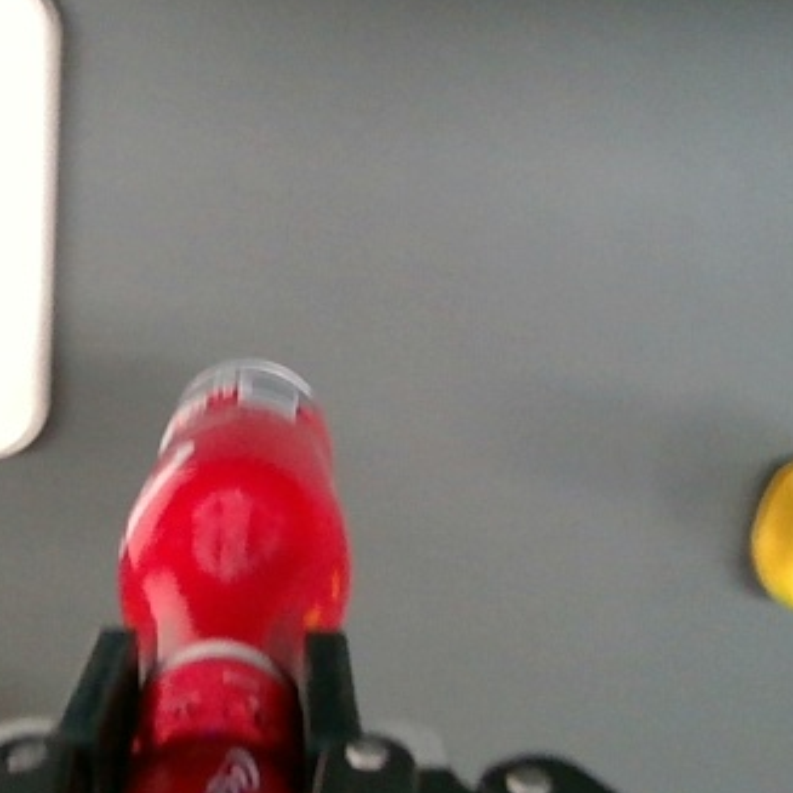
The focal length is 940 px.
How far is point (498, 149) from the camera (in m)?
0.481
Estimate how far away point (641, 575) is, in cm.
52.7
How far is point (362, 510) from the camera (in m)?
0.531
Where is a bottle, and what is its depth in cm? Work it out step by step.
Location: (231, 551)
Opposite edges: (124, 623), (340, 623)
Span in the image = 340 - 124 = 216 px
True span ≈ 4.1 cm
Depth = focal length × true span / span in the image = 940 × 4.1 / 216 = 17.8 cm
